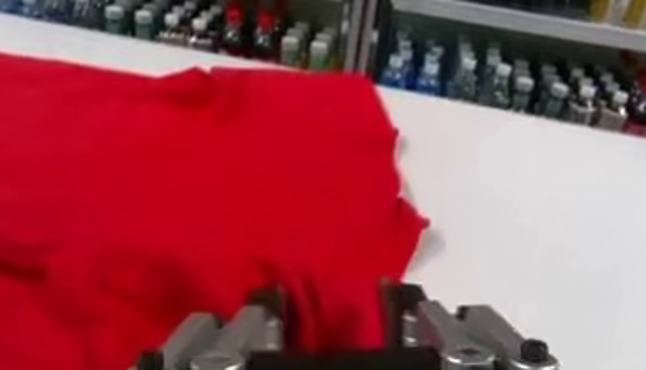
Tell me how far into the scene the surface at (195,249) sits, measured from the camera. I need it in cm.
30.7 cm
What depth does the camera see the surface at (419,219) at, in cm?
34.6 cm
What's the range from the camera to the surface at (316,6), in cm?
154.1 cm
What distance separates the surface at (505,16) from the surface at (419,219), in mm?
1025 mm
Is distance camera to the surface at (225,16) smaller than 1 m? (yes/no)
No
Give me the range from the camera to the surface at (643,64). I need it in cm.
142.5 cm
